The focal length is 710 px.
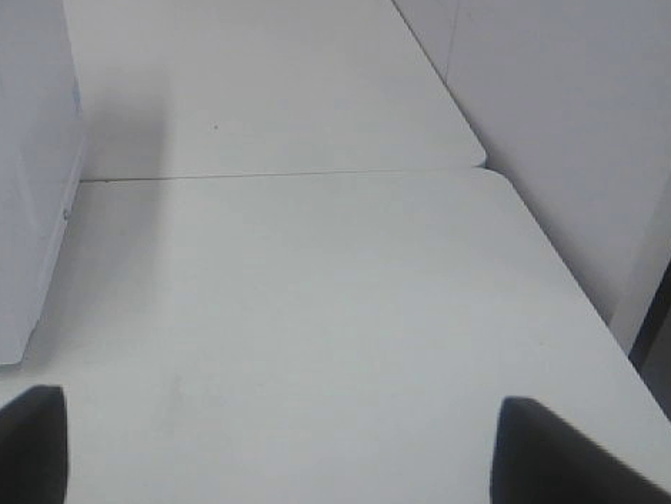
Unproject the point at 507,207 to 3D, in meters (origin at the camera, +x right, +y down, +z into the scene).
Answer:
(0.151, -0.039, 0.642)

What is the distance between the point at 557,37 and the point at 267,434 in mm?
411

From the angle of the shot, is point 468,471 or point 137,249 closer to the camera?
point 468,471

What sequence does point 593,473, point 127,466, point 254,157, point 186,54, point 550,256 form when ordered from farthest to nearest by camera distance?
1. point 186,54
2. point 254,157
3. point 550,256
4. point 127,466
5. point 593,473

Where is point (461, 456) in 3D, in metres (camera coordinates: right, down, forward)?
(0.074, 0.120, 0.427)

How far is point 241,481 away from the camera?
403 mm

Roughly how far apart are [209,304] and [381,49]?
0.516 m

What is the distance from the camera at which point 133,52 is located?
2.871ft

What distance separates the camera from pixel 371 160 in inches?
27.40

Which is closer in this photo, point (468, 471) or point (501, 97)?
point (468, 471)

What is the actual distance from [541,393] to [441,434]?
0.256 ft

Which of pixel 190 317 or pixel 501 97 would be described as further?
pixel 501 97

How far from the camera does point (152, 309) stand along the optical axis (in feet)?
1.682

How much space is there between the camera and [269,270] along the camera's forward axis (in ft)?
1.821

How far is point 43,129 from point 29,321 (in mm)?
150

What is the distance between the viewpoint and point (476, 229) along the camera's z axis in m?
0.615

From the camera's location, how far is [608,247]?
1.856 ft

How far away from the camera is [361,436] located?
434 mm

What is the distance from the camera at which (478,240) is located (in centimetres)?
60.0

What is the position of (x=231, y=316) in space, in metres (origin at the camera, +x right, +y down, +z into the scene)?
(-0.075, 0.046, 0.511)

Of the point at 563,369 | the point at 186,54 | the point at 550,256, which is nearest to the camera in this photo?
the point at 563,369

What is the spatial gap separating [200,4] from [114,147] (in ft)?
1.355

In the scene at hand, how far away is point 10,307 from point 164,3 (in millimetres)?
718
